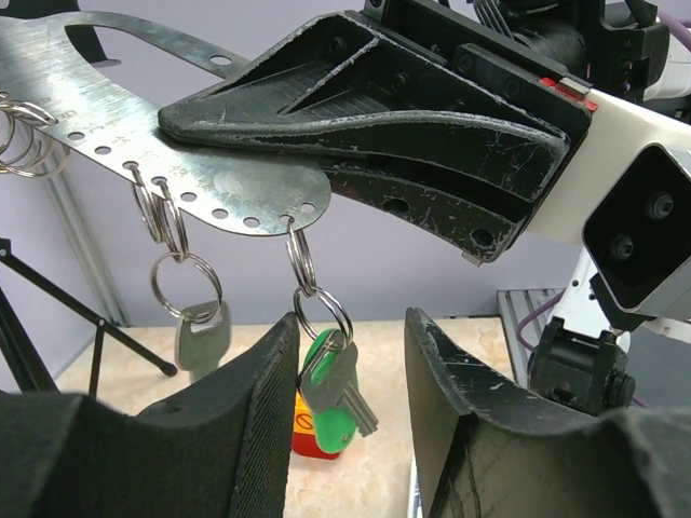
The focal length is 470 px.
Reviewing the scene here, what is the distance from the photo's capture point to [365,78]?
164 mm

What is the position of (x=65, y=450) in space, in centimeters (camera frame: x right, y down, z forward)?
(-1.9, 1.3, 3.2)

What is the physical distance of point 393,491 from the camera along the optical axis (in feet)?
1.600

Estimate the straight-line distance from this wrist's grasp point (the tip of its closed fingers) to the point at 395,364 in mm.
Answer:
538

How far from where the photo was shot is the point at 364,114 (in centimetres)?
14.3

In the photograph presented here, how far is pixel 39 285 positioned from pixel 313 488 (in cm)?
38.1

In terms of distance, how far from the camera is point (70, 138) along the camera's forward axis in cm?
13.1

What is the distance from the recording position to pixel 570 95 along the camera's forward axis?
0.473ft

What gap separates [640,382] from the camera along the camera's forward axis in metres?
0.560

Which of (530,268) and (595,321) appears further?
(530,268)

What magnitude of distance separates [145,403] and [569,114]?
2.246 feet

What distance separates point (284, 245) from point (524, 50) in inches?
26.03

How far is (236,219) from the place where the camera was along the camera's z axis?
4.79 inches

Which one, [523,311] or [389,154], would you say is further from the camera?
[523,311]

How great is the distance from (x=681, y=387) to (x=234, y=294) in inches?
26.91

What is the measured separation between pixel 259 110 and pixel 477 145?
0.069 m

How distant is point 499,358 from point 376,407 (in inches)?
7.42

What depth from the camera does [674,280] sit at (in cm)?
13.2

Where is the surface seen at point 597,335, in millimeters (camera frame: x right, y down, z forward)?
(229, 69, 418)

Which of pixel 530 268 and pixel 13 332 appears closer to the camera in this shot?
pixel 13 332

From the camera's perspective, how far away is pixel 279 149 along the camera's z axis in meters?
0.144

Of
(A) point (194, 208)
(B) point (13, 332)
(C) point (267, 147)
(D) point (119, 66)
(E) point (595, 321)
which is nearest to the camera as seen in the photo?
(A) point (194, 208)

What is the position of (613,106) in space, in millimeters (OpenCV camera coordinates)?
(85, -48, 144)

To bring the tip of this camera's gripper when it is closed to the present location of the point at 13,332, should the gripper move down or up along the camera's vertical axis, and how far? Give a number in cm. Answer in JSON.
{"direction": "down", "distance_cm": 5.7}

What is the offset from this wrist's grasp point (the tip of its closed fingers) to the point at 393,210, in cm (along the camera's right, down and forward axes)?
(1.4, -3.7, 1.8)

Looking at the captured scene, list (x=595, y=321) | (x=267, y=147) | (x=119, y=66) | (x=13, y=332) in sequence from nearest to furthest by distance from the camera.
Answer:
(x=267, y=147), (x=595, y=321), (x=13, y=332), (x=119, y=66)

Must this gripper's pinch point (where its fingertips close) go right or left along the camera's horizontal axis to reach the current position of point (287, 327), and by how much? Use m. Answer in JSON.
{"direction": "left", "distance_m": 0.018}
